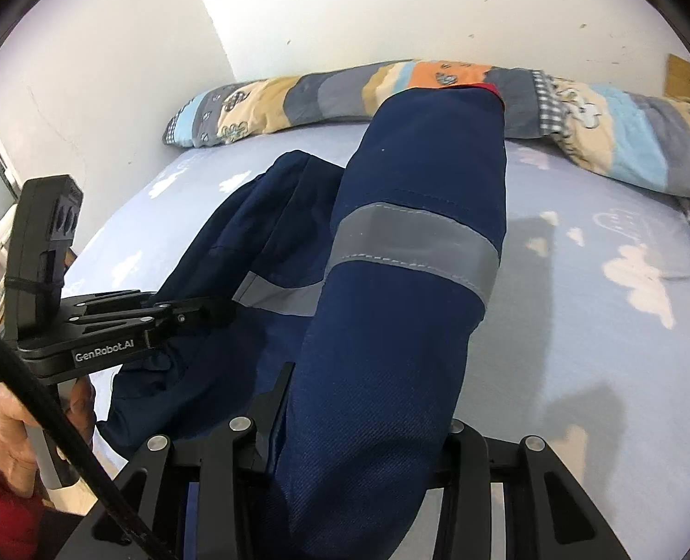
* **the spot at x=525, y=240 to the spot at x=301, y=446 straight line (centimetres):** 32.4
* **the spot at x=197, y=271 camera distance (centimetres):** 17.9
* **the spot at x=435, y=434 depth value (centimetres):** 6.9
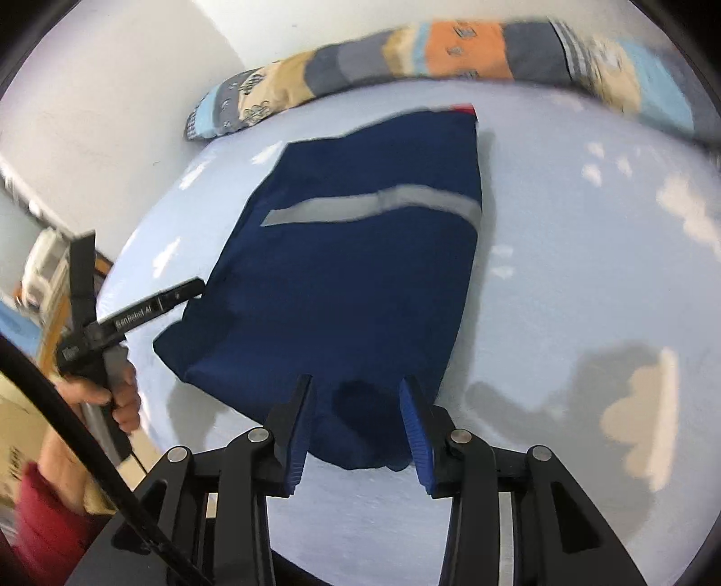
* **the spot at x=253, y=421 to the spot at x=379, y=312 straight line (centimetres):** 13.7
* **the spot at x=551, y=281 camera distance (centimetres):** 16.6
* **the spot at x=379, y=312 depth value (centimetres):** 15.9
